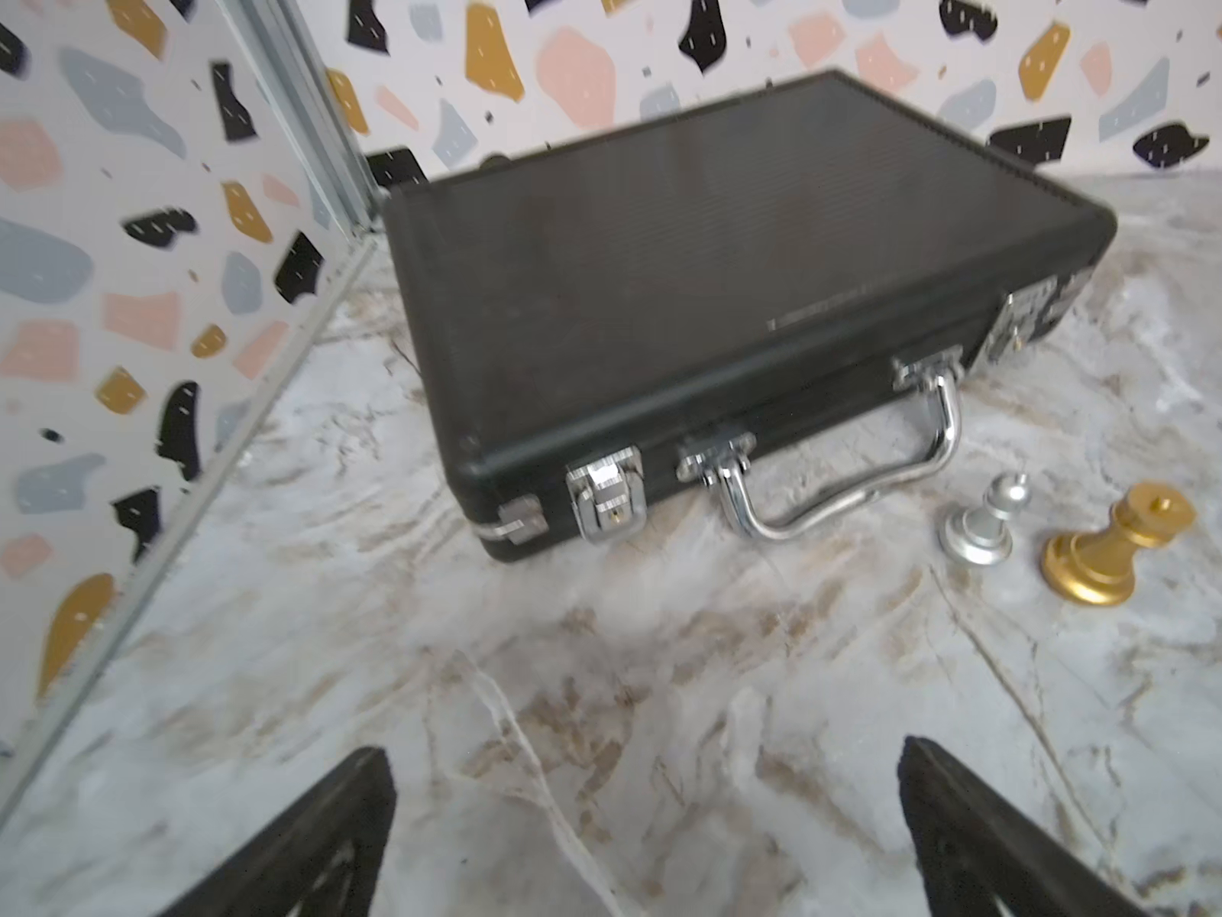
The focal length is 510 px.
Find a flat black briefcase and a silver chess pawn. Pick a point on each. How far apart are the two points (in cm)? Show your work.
Flat black briefcase: pixel (713, 278), depth ≈ 21.1 cm
Silver chess pawn: pixel (984, 529), depth ≈ 19.5 cm
Offset in the image plane ≈ 13.8 cm
Depth offset = 21.1 - 19.5 = 1.6 cm
Total distance = sqrt(offset in the image plane^2 + depth offset^2) = sqrt(13.8^2 + 1.6^2) = 13.9 cm
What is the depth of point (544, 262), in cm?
22.6
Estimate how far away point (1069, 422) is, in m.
0.240
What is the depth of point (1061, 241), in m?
0.215
